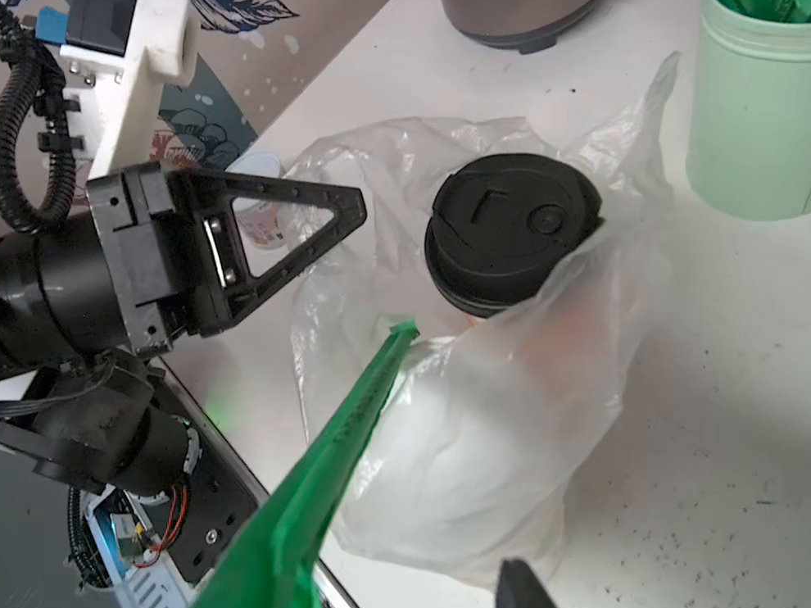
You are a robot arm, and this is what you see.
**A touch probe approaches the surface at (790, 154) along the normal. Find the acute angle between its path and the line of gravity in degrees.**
89

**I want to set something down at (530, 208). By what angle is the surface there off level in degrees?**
3

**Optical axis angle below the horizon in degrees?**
54

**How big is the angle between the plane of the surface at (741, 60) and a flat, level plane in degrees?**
88

